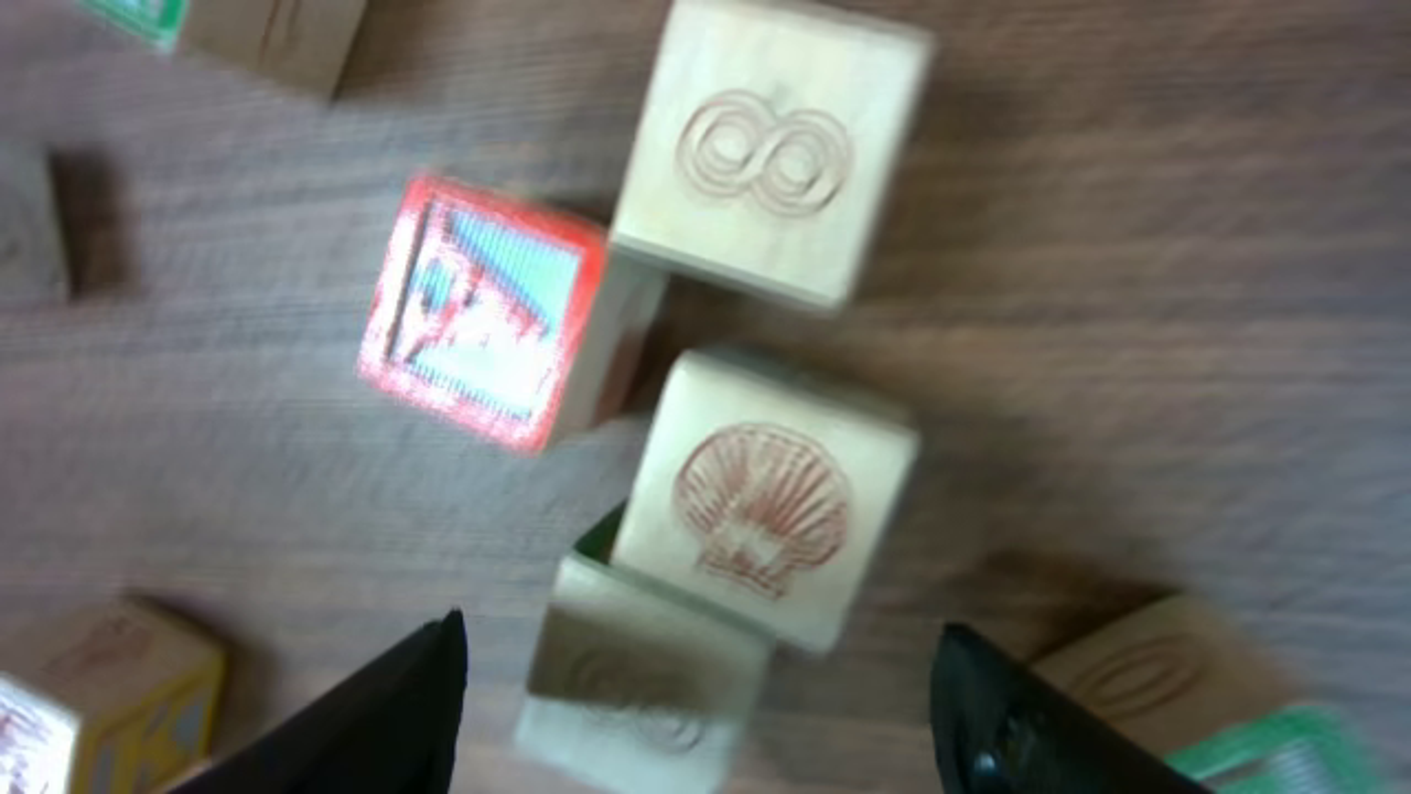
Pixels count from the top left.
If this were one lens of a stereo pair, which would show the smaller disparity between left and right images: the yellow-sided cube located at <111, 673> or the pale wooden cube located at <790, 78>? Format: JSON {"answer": "the yellow-sided cube"}
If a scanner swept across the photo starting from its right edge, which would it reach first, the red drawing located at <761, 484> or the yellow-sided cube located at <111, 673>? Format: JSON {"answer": "the red drawing"}
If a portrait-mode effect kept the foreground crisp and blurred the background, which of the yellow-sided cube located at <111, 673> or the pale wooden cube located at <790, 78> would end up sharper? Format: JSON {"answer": "the pale wooden cube"}
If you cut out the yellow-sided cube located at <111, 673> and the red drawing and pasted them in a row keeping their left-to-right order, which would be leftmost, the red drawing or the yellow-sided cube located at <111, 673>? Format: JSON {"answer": "the yellow-sided cube"}
